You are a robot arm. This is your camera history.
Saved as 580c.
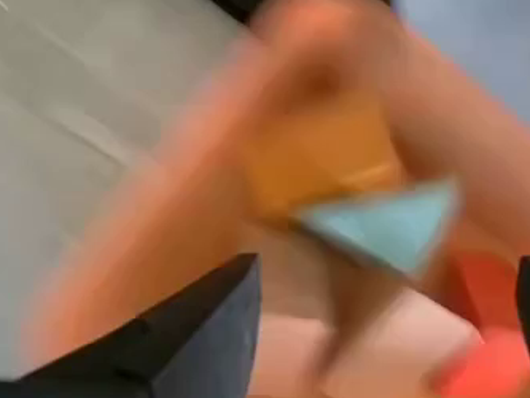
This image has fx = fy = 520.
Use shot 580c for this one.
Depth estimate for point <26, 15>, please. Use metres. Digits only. 0.194
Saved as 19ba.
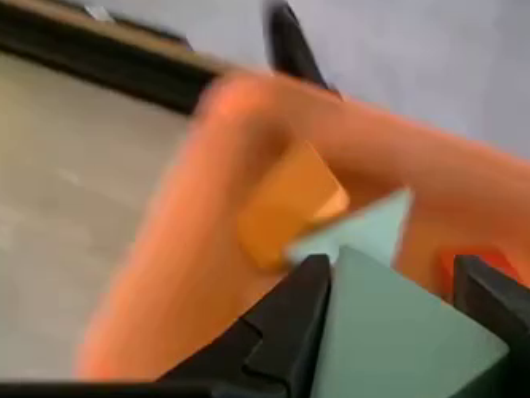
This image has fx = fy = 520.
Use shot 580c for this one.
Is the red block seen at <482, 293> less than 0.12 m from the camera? No
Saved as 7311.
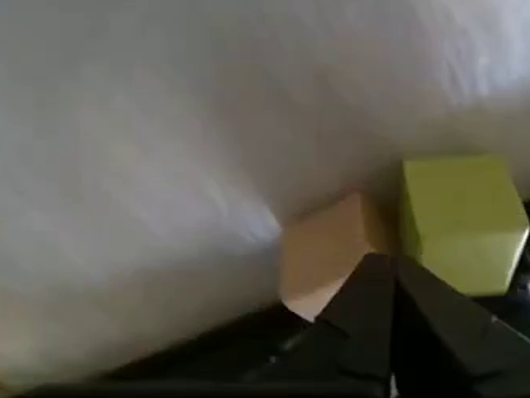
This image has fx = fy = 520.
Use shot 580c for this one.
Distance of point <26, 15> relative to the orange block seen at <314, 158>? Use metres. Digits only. 0.114
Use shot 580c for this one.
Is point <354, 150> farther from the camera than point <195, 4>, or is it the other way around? point <195, 4>
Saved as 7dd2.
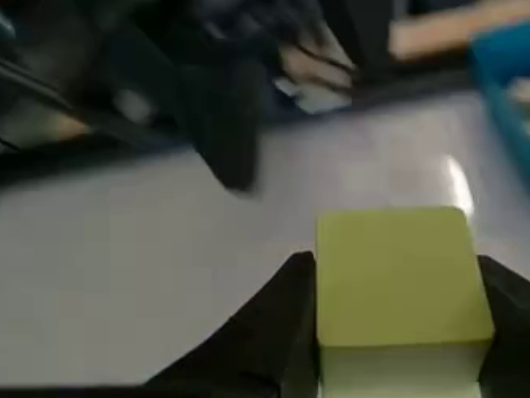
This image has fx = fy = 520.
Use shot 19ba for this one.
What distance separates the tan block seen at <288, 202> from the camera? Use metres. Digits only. 0.214
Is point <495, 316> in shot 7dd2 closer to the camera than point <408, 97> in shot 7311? Yes
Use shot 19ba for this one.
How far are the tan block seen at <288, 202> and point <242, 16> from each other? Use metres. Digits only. 1.215
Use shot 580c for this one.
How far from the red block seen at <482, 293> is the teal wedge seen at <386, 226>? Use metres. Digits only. 0.047
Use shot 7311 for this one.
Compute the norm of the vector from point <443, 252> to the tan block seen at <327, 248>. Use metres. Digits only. 0.034
